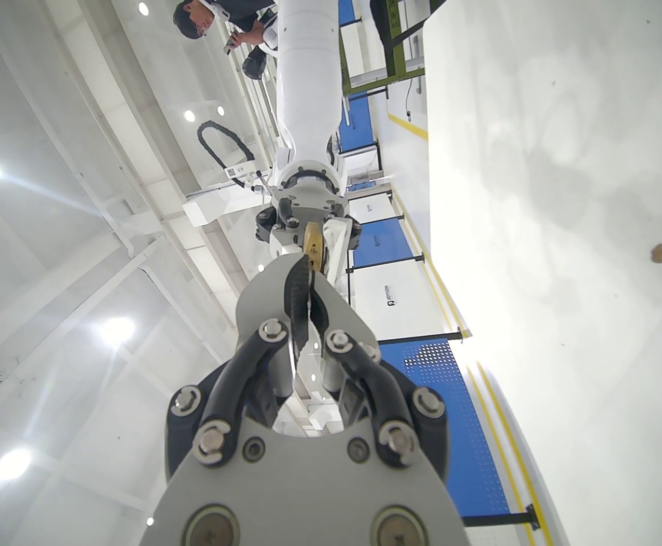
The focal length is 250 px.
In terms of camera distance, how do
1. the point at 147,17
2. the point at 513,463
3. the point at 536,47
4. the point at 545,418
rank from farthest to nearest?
the point at 147,17, the point at 513,463, the point at 545,418, the point at 536,47

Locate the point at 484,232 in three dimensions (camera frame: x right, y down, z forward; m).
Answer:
(0.256, -0.068, 0.426)

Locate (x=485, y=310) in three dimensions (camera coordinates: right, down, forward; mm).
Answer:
(284, 68, 465)

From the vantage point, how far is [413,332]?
270.8 centimetres

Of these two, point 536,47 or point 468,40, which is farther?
point 468,40

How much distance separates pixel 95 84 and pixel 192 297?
9.707 ft

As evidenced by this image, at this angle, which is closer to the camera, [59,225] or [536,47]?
[536,47]

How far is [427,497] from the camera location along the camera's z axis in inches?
2.00

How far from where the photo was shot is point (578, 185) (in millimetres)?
224

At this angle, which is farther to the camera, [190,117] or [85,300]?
[190,117]

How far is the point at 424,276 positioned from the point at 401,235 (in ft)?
3.598

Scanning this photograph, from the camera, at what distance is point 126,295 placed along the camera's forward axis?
2.664 metres

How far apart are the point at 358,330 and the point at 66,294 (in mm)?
3285

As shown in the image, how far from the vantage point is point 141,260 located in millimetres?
2881

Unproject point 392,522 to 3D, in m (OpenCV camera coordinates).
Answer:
(0.013, 0.050, 0.047)

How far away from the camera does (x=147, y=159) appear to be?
304.1cm

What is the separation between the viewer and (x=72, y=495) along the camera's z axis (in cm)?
179.6

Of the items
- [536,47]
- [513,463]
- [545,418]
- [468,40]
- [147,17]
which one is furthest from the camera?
[147,17]

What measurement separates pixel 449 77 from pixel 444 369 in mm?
2396

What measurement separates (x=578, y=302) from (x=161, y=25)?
18.002 ft

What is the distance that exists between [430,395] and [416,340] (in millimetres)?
2747

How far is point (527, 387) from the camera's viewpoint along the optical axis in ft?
1.163

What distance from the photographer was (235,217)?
15.122ft
